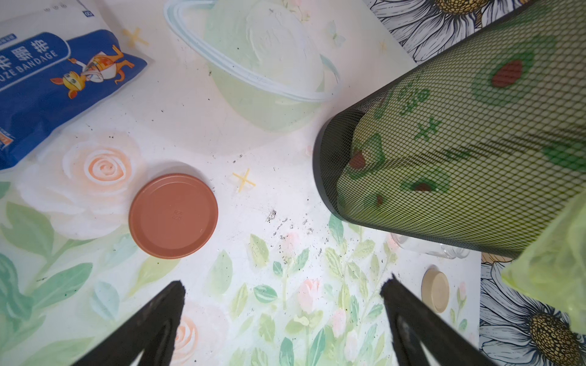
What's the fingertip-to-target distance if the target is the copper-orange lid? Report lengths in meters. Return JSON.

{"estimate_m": 0.16}

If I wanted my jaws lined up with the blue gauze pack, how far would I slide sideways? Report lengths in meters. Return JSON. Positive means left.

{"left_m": 0.17}

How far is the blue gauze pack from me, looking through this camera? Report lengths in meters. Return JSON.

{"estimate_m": 0.16}

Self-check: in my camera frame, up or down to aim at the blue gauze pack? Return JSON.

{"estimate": "up"}

